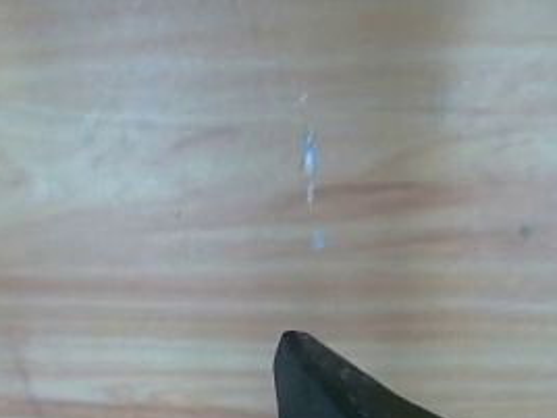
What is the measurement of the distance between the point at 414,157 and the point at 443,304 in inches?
2.13

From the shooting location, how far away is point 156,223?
0.970 feet

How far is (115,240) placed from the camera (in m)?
0.301

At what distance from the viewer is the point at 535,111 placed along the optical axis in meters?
0.260

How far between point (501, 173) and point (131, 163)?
122mm

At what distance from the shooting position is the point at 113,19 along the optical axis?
26.8 centimetres

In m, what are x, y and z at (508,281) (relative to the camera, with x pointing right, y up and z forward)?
(0.073, -0.024, 0.283)

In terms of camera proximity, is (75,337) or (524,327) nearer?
(524,327)

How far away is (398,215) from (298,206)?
33mm

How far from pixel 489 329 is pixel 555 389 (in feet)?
0.102

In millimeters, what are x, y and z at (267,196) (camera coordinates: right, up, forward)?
(-5, 4, 284)

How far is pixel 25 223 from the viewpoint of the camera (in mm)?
305

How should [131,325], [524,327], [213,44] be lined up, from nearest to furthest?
[213,44] < [524,327] < [131,325]

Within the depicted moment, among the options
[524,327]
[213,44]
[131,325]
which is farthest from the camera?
[131,325]

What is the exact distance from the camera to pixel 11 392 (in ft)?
1.114

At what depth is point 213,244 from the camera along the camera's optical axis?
295 millimetres

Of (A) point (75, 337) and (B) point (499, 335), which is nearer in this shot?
(B) point (499, 335)

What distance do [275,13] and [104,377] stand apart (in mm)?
163

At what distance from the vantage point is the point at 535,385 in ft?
0.971

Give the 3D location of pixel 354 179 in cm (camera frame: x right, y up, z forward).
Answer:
(2.4, 0.9, 27.7)

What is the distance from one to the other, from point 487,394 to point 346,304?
5.8 centimetres

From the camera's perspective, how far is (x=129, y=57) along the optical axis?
272 millimetres

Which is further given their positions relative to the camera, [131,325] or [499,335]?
[131,325]
